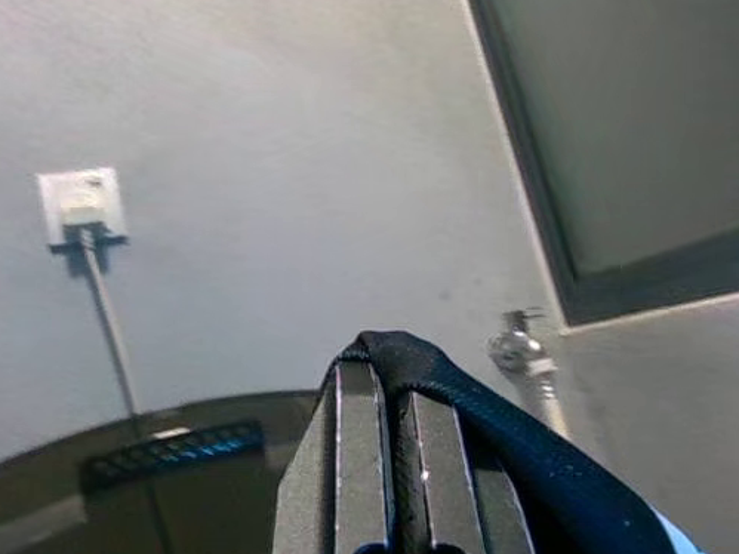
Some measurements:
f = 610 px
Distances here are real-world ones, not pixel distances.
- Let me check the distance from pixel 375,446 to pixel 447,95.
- 88 cm.
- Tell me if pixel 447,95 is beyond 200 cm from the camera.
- No.
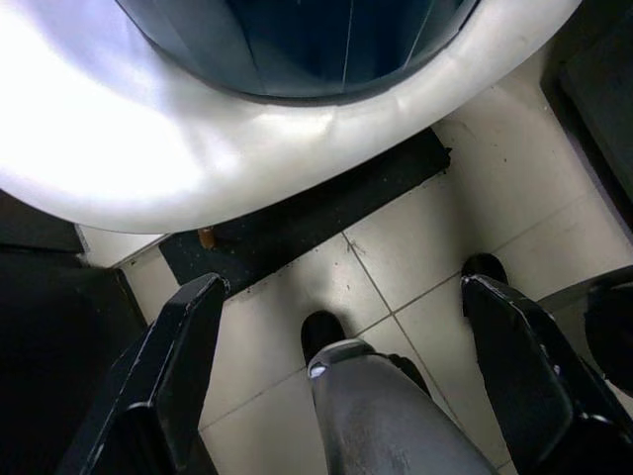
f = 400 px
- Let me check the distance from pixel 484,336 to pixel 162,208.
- 22 cm.
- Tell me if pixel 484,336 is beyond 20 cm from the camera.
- No.
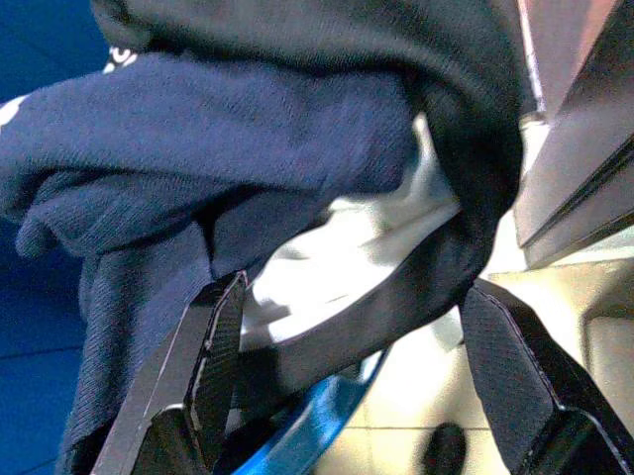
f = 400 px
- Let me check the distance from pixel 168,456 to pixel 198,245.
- 7 cm.
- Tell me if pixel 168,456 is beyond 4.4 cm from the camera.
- Yes.
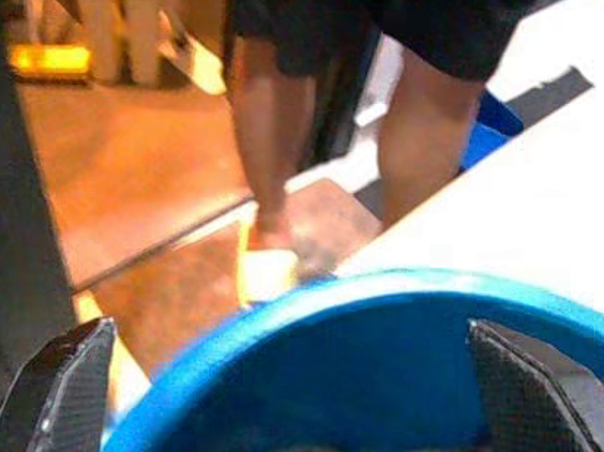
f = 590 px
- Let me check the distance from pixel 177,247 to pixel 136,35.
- 52 cm.
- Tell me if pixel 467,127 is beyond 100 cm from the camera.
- No.
